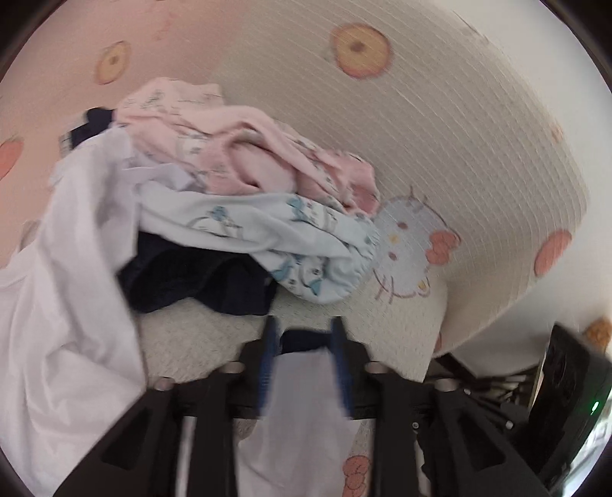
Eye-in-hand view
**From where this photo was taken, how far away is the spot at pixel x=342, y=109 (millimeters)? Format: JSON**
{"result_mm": 192}

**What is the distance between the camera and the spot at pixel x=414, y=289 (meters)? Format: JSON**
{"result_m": 0.232}

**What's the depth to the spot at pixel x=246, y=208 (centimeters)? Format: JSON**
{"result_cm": 13.6}

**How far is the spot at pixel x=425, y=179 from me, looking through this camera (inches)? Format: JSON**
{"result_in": 7.7}

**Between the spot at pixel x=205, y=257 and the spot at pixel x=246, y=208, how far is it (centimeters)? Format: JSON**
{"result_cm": 4.0}

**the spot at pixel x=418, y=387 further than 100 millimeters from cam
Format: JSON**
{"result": false}

